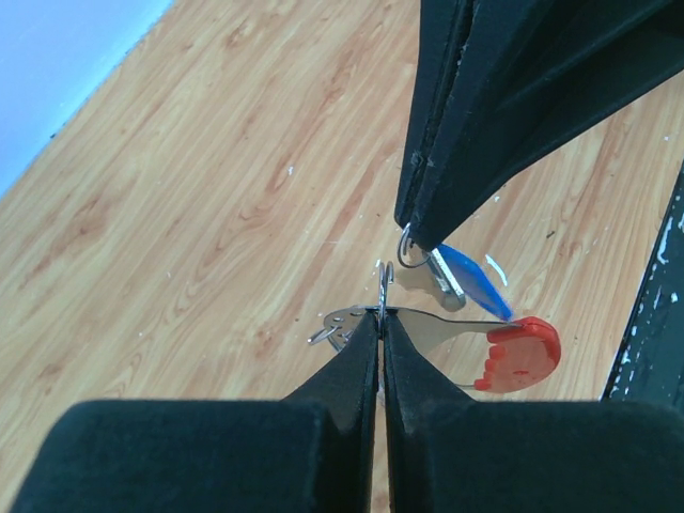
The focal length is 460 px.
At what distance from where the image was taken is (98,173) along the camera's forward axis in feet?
1.923

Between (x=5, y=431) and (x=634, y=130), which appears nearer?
(x=634, y=130)

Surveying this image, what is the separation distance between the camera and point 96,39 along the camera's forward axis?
2.187ft

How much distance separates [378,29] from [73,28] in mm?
407

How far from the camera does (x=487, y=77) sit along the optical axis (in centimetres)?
8.1

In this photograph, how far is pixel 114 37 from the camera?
26.98 inches

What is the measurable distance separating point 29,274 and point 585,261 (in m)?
0.580

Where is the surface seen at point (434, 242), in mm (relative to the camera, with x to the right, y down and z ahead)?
(23, -4, 112)

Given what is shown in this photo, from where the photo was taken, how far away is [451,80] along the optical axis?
89mm

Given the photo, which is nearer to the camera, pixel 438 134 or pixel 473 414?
pixel 473 414

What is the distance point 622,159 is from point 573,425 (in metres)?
0.452

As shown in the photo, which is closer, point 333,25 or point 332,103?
point 332,103

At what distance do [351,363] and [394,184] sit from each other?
37.6 centimetres

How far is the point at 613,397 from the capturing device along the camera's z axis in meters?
0.321

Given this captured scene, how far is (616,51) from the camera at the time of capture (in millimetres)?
101

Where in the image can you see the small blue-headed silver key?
(472, 280)

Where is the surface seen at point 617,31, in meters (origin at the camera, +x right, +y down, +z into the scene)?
(0.054, -0.044, 0.085)

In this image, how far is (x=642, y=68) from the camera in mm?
101
